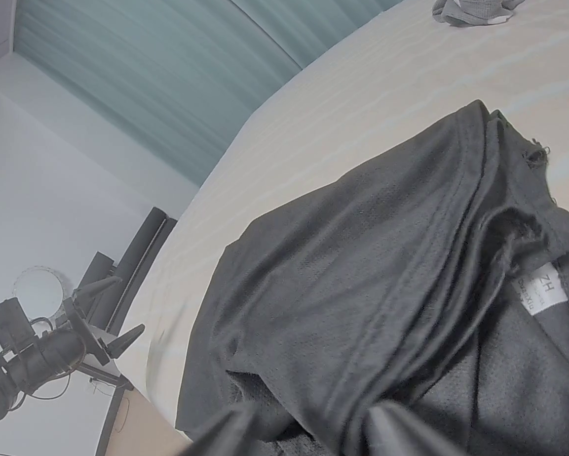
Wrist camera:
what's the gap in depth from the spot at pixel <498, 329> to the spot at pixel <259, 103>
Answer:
The difference in camera distance, the spot at pixel <259, 103> minus the spot at pixel <498, 329>, is 1.72 meters.
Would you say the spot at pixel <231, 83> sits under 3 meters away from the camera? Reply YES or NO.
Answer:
YES
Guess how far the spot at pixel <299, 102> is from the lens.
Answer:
The range from the camera to the spot at pixel <299, 102> is 0.65 meters.
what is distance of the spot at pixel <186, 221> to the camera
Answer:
The camera sees the spot at pixel <186, 221> at a depth of 0.83 meters.
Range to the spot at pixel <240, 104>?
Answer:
The distance from the camera to the spot at pixel <240, 104> is 1.83 meters.
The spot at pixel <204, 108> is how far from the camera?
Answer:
The spot at pixel <204, 108> sits 1.93 meters from the camera.
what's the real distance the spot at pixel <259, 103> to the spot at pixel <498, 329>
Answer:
Between the spot at pixel <259, 103> and the spot at pixel <498, 329>, the distance is 1.96 meters.
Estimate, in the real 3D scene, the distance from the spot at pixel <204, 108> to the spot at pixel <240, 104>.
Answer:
The straight-line distance between the spot at pixel <204, 108> and the spot at pixel <240, 104> is 0.32 meters.
